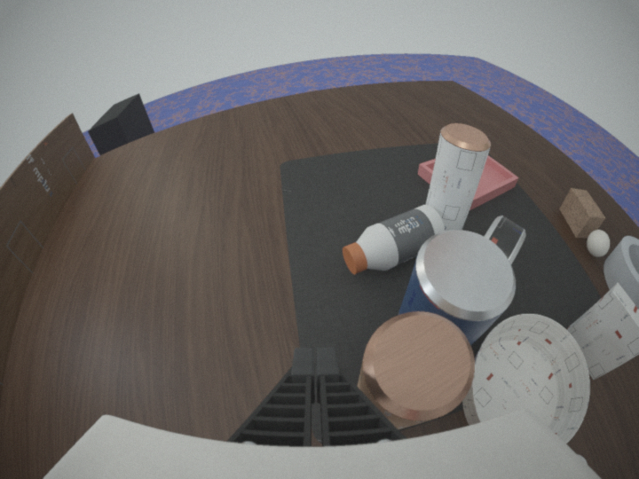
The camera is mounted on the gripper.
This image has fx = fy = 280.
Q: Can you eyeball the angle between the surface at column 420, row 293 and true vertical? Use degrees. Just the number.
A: 1
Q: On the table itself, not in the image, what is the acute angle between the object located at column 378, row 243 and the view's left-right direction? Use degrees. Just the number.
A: 24
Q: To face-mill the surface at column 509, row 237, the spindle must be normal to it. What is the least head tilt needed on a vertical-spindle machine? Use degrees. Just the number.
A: 10
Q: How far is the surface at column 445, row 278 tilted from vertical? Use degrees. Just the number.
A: 90
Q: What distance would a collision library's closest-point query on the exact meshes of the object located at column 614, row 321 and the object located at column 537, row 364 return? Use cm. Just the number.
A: 3.4
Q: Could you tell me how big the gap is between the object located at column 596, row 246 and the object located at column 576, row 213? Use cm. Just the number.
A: 0.8
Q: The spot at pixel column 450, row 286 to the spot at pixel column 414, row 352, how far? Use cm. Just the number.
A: 6.4
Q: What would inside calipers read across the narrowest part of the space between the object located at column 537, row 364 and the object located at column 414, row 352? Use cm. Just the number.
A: 3.6
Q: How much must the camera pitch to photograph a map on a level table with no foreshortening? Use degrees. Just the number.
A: 42
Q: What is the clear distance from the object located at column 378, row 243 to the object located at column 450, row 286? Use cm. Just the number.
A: 3.8
